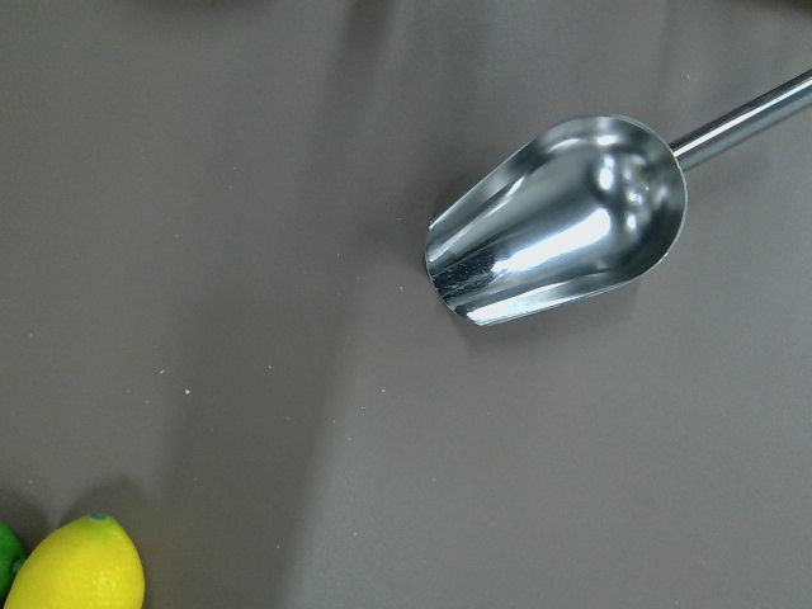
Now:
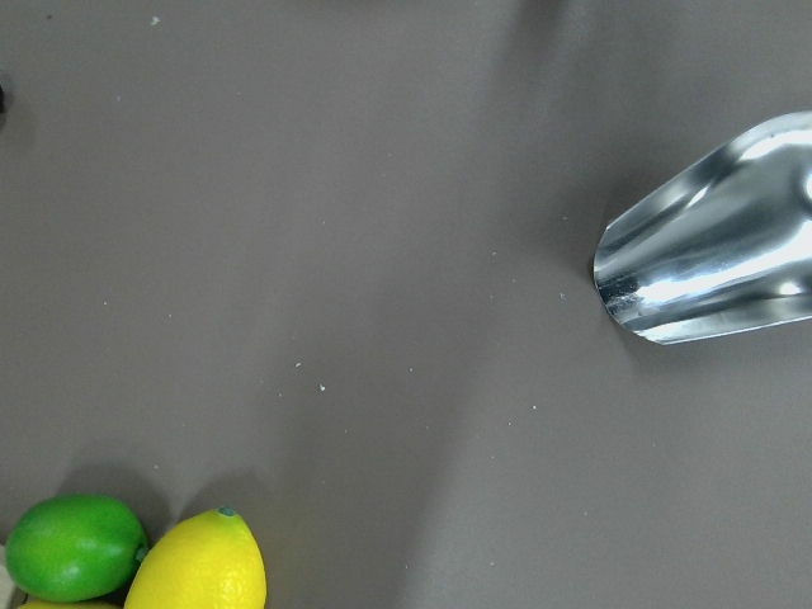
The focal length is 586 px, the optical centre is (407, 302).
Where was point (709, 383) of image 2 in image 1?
[533, 355]
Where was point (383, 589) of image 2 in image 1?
[259, 569]
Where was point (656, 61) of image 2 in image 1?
[472, 70]
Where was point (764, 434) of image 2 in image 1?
[580, 395]
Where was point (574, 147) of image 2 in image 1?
[404, 152]
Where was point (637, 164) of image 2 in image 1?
[460, 165]
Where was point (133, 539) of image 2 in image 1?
[9, 552]
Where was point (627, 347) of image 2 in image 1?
[460, 330]
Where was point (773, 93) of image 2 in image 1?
[573, 96]
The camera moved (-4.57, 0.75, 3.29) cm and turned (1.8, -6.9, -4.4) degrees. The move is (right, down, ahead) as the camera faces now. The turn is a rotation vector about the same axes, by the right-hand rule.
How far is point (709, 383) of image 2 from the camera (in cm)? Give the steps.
Same point in image 1: (533, 355)
Lens distortion: small
Without the rotation = (533, 355) rotated by (-1.8, 6.9, 4.4) degrees = (604, 388)
Parallax in x = 604 - 709 = -105 px
Pixels from centre = 604 - 407 = 197 px
Depth = (focal length · move right - pixels from centre · move ahead) / parallax = (586 · (-4.57) - 197 · 3.29) / (-105) = (-2678.02 - 648.13) / (-105) = -3326.15 / (-105) = 31.7 cm
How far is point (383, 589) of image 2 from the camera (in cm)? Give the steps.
Same point in image 1: (259, 569)
Lens distortion: small
Without the rotation = (259, 569) rotated by (-1.8, 6.9, 4.4) degrees = (310, 575)
Parallax in x = 310 - 383 = -73 px
Pixels from centre = 310 - 407 = -97 px
Depth = (focal length · move right - pixels from centre · move ahead) / parallax = (586 · (-4.57) - (-97) · 3.29) / (-73) = (-2678.02 - (-319.13)) / (-73) = -2358.89 / (-73) = 32.3 cm
